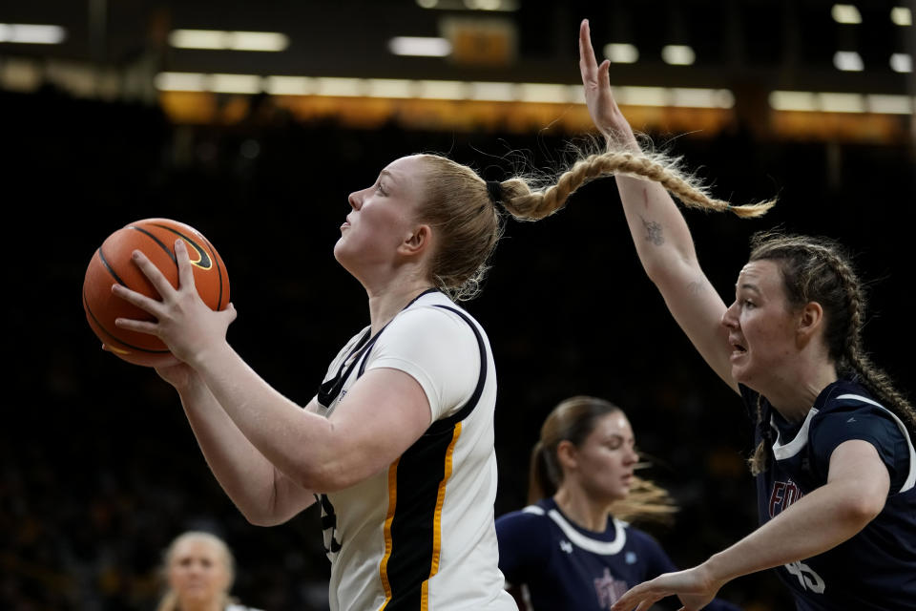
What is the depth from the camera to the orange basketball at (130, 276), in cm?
438.3
